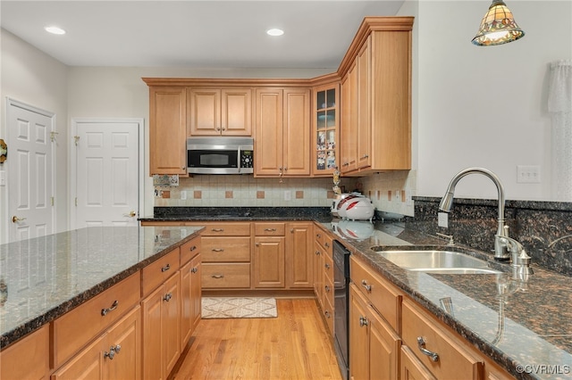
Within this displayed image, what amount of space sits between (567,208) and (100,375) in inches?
66.2

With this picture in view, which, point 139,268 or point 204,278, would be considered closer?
point 139,268

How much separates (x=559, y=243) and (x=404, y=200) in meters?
1.62

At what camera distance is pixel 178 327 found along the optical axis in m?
2.18

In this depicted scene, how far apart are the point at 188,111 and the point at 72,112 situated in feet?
5.09

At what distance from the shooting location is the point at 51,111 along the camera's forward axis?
4105 mm

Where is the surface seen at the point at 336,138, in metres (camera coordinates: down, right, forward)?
(-0.58, 0.57, 3.98)

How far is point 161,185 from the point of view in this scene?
432cm

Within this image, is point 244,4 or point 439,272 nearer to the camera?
point 439,272

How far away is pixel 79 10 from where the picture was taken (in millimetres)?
3066

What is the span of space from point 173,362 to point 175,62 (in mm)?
3444

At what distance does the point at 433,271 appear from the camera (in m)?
1.55

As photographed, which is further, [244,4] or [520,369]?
[244,4]

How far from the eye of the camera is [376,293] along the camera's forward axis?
4.80ft

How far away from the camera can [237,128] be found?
4152mm

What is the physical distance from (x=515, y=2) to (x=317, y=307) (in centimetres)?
305

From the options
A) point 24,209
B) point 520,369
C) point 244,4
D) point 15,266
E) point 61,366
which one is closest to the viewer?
point 520,369

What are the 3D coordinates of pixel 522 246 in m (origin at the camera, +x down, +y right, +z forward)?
(0.21, 0.87, 1.31)

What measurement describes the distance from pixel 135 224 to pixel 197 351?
232cm

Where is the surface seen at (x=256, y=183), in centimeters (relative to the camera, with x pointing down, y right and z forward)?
(-8, -38, 448)

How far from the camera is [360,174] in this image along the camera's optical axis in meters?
3.72

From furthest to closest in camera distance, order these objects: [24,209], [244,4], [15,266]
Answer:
1. [24,209]
2. [244,4]
3. [15,266]

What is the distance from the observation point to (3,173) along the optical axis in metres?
3.41
